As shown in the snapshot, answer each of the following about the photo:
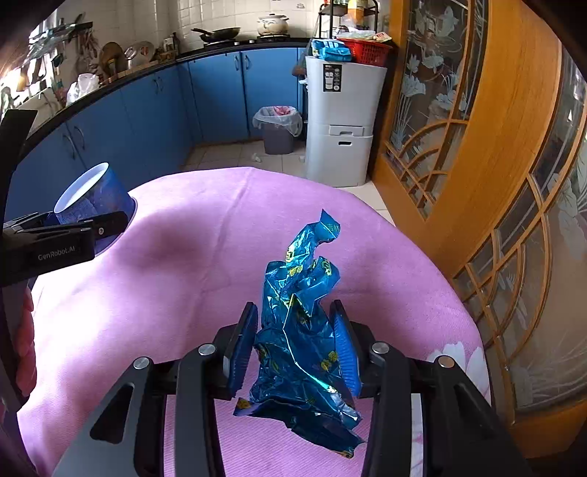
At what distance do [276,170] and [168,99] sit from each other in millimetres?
890

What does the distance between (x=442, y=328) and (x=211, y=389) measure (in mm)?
171

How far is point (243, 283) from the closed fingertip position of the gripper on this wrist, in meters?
0.062

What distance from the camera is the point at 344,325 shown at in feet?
0.306

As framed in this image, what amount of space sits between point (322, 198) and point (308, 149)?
1039 mm

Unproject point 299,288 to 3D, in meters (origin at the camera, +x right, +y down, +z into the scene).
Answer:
(0.003, 0.019, 0.110)

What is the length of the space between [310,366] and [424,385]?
0.052m

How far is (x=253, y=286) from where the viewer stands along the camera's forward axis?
0.174m

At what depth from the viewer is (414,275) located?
0.582ft

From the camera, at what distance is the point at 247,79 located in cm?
120.3

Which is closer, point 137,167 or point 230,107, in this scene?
point 137,167

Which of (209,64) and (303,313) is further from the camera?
(209,64)

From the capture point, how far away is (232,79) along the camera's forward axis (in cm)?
119.2

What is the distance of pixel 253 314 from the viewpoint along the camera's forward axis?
4.17 inches

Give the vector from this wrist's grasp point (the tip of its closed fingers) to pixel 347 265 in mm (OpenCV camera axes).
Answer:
(45, -23, 55)

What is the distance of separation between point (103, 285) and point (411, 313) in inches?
11.38

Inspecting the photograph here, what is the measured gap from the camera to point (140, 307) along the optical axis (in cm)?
15.9

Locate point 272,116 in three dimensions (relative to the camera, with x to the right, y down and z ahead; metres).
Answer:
(-0.136, -0.884, 1.310)

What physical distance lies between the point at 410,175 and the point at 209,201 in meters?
0.905

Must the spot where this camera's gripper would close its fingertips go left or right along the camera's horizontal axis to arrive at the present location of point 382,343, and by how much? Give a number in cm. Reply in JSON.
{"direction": "right", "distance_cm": 3.3}

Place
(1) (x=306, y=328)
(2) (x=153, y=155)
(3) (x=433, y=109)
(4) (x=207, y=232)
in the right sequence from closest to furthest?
(1) (x=306, y=328) < (4) (x=207, y=232) < (3) (x=433, y=109) < (2) (x=153, y=155)

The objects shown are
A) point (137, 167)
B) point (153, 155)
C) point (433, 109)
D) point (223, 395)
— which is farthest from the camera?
point (153, 155)

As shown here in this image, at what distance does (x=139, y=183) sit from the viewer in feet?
2.940

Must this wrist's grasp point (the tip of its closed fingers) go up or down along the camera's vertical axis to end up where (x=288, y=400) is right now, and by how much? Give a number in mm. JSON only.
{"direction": "down", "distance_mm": 28}

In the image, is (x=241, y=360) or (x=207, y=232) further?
(x=207, y=232)

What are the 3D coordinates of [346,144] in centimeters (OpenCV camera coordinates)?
(27.5, -53.6, 104.8)

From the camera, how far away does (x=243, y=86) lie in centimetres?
124.2
